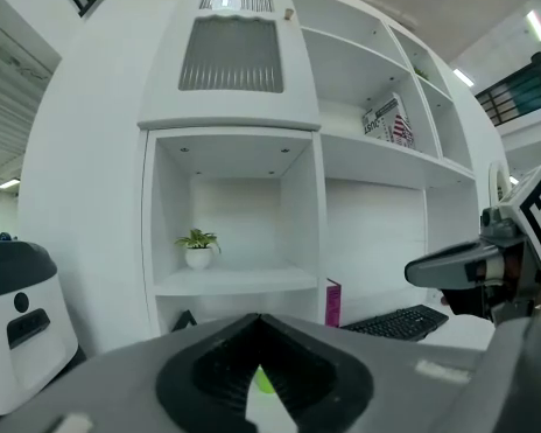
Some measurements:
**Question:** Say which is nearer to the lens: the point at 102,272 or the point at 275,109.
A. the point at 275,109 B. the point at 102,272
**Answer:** A.

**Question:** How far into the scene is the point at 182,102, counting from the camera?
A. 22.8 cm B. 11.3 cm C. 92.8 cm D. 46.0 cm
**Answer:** A.

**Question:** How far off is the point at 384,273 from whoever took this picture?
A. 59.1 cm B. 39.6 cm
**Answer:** A.

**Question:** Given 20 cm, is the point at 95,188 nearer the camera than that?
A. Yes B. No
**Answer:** B.

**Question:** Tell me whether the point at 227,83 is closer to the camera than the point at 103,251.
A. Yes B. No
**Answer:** A.

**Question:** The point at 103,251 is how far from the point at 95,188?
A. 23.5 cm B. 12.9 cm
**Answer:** A.

